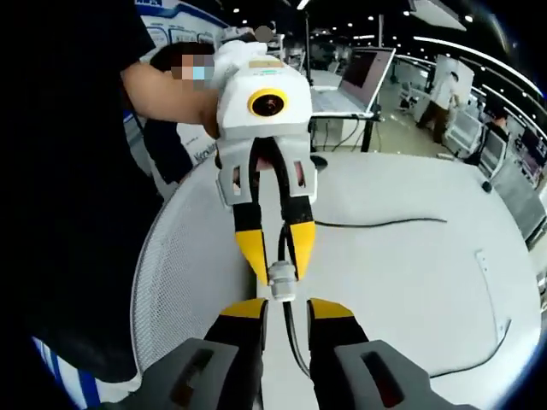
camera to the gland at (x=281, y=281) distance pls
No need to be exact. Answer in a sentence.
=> The camera sees the gland at (x=281, y=281) at a depth of 5 in.
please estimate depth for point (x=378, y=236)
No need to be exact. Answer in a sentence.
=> From the viewpoint of this photo, point (x=378, y=236) is 14 in away.
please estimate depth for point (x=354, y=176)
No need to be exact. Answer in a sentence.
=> The camera is separated from point (x=354, y=176) by 19 in.
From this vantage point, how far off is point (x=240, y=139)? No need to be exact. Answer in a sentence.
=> From the lens, point (x=240, y=139) is about 6 in away.
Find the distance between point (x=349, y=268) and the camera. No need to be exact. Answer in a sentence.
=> The distance between the lens and point (x=349, y=268) is 12 in.
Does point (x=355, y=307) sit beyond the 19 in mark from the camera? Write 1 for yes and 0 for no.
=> 0
